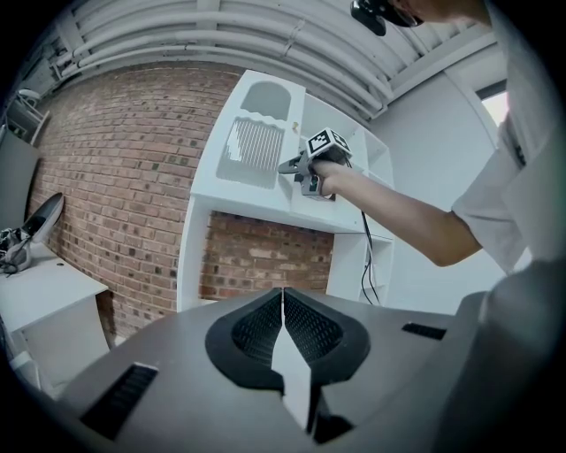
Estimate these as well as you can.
what depth is point (233,250) at
Use centimetres. Leave out the unit. 66.0
what depth is point (253,152) at
Use centimetres. Leave out the unit. 40.1
what depth is point (199,131) at
Use centimetres. Leave out the unit. 62.0
what depth is point (389,156) at
Use centimetres. Leave out the unit. 73.0
what depth is point (182,273) at
Use centimetres. Leave out the unit. 31.8
what depth is point (262,256) at
Use centimetres. Leave out the unit. 71.2
